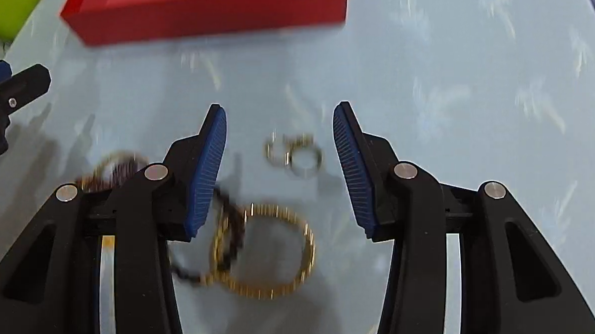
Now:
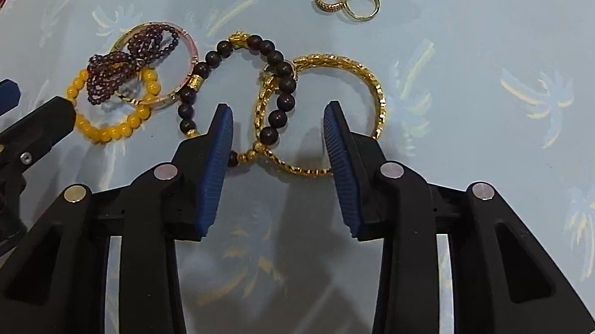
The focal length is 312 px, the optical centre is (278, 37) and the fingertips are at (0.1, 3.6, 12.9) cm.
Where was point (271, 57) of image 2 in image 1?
[227, 204]
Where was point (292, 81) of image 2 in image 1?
[241, 230]
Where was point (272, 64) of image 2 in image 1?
[227, 211]
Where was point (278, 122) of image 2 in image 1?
[231, 257]
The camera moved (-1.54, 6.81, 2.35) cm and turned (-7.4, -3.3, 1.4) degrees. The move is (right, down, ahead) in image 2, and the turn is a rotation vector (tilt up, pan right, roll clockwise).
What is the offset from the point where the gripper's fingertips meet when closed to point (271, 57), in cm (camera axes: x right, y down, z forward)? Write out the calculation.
Match in image 1: (227, 204)
Lens distortion: too large to triangulate
Depth ≈ 14.6 cm
Right of the camera = (x - centre x) · depth / focal length = (271 - 278) · 14.6 / 312 = -0.3 cm
Down from the camera = (y - centre y) · depth / focal length = (57 - 37) · 14.6 / 312 = 0.9 cm
Offset = (right, down, depth) - fingertips = (-0.3, 0.9, 14.6) - (0.1, 3.6, 12.9) = (-0.4, -2.7, 1.7) cm
Between the fingers? no
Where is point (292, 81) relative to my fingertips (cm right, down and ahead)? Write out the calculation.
Match in image 1: (241, 230)
Lens distortion: too large to triangulate
Depth ≈ 14.0 cm
Right of the camera = (x - centre x) · depth / focal length = (292 - 278) · 14.0 / 312 = 0.6 cm
Down from the camera = (y - centre y) · depth / focal length = (81 - 37) · 14.0 / 312 = 2.0 cm
Offset = (right, down, depth) - fingertips = (0.6, 2.0, 14.0) - (0.1, 3.6, 12.9) = (0.5, -1.6, 1.1) cm
Between the fingers? maybe
